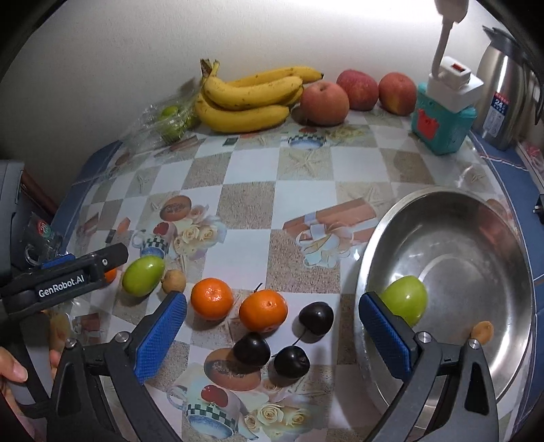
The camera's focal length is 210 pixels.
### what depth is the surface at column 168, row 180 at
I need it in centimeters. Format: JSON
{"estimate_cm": 28.0}

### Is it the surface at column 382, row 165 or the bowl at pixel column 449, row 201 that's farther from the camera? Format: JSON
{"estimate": "surface at column 382, row 165"}

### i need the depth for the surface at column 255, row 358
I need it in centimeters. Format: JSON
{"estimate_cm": 13.7}

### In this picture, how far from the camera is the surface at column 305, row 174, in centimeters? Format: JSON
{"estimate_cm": 23.0}

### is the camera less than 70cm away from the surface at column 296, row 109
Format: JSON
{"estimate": true}

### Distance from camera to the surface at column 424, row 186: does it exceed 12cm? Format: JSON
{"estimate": true}

